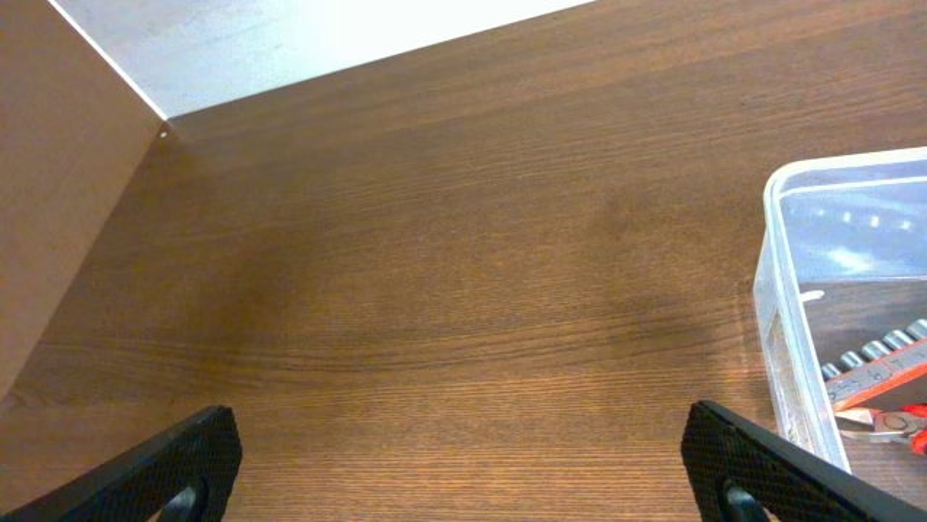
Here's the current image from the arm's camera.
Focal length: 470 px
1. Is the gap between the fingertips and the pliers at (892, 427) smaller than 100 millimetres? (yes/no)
no
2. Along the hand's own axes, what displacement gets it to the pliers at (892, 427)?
right by 222 millimetres, down by 110 millimetres and forward by 109 millimetres
